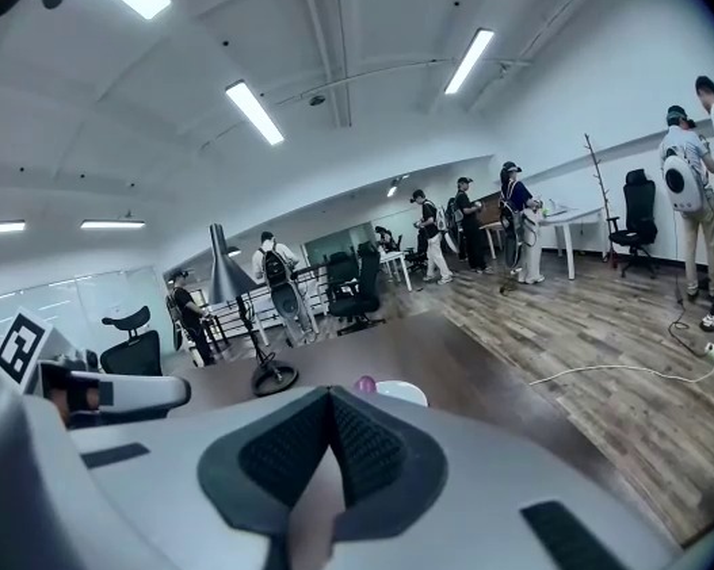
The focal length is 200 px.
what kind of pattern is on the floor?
Wood-grain planks
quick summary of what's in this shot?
A wide-angle gripper view over a dark tabletop in a large bright room, with several people wearing backpack gear standing at tables among office chairs.
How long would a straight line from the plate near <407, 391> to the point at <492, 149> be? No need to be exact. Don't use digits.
five hundred five centimetres
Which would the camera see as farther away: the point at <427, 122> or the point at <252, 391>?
the point at <427, 122>
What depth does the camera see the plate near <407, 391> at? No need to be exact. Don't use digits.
thirty-seven centimetres
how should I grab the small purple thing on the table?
Gently, with a light pinch
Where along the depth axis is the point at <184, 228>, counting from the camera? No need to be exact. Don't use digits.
three hundred sixty-eight centimetres
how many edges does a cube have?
12 edges
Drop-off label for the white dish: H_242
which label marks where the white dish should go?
The white dish should go to H_242.
